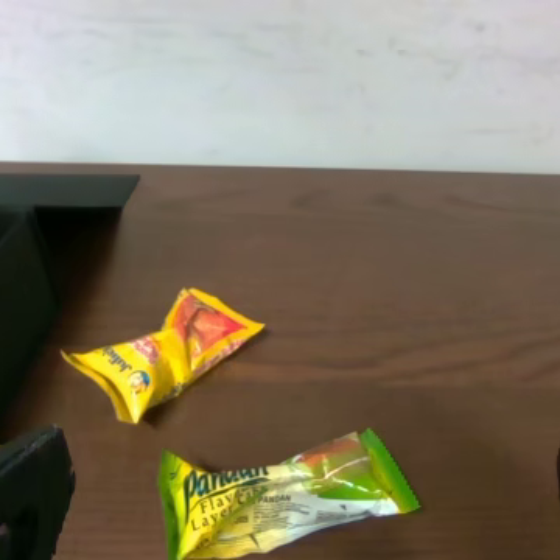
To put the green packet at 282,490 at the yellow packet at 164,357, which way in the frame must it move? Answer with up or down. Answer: Up
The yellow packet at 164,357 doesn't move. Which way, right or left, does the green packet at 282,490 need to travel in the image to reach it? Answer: Left
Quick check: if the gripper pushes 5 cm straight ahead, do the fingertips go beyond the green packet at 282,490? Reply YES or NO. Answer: NO
